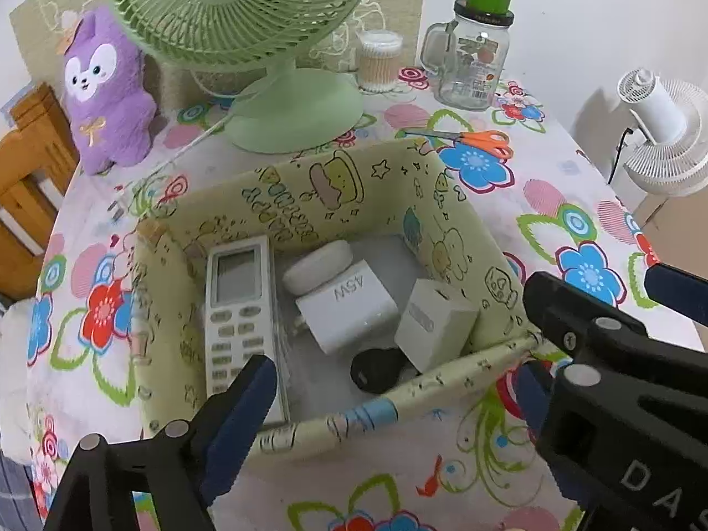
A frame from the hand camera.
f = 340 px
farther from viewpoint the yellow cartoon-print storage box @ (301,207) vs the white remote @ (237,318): The yellow cartoon-print storage box.
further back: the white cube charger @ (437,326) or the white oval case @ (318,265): The white oval case.
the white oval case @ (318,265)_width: 2 cm.
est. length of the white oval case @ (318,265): 5 cm.
